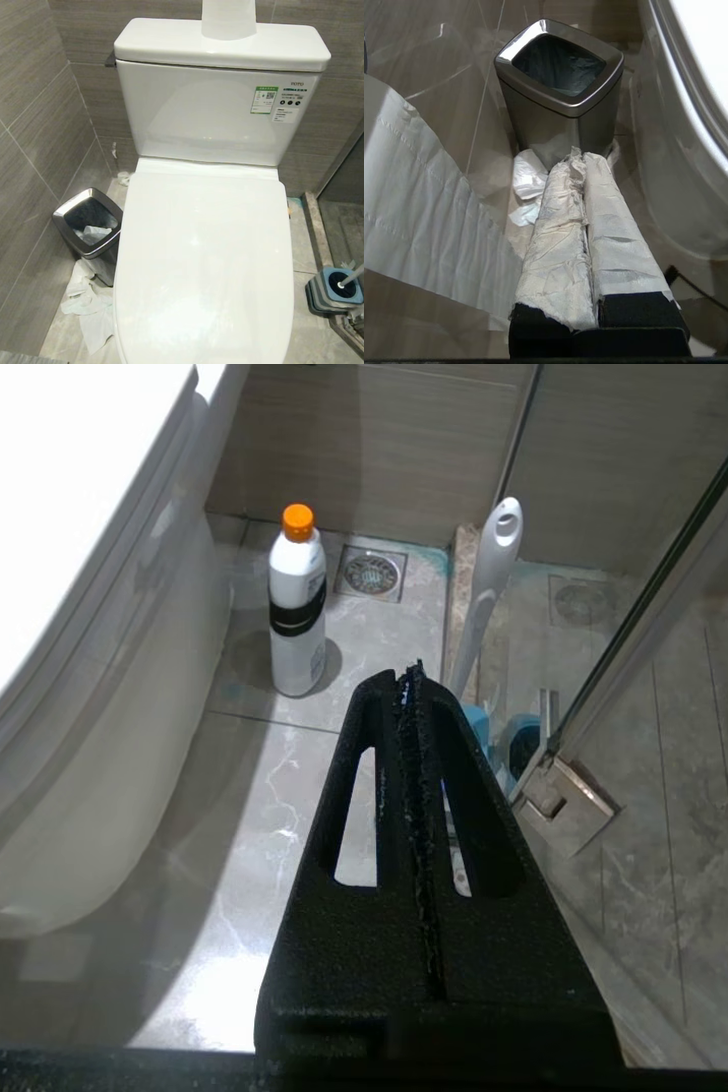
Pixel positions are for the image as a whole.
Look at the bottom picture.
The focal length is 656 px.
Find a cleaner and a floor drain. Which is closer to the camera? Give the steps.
Cleaner: pixel (296, 604), depth ≈ 70.3 cm
Floor drain: pixel (372, 573), depth ≈ 96.2 cm
Comparison: 70.3 < 96.2
Closer to the camera: cleaner
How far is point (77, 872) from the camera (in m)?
0.641
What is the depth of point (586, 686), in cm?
39.0
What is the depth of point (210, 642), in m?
0.846
